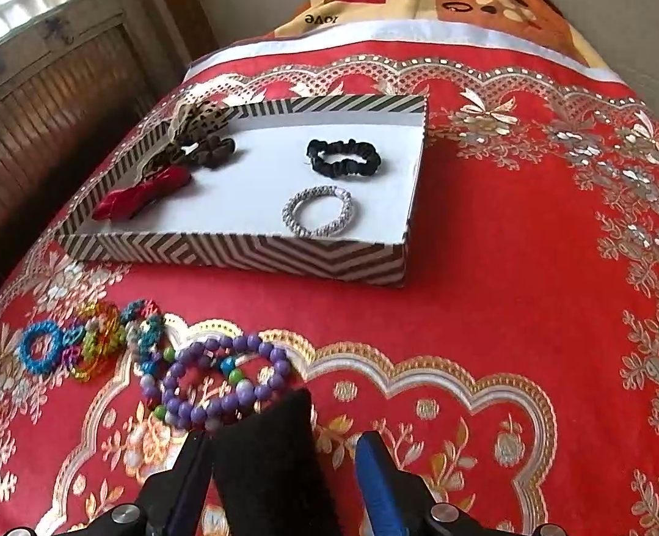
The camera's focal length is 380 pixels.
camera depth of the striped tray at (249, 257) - 0.25 meters.
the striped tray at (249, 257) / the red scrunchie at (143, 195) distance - 0.17 meters.
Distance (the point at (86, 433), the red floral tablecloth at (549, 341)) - 0.30 meters.
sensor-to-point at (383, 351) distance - 0.20 meters.
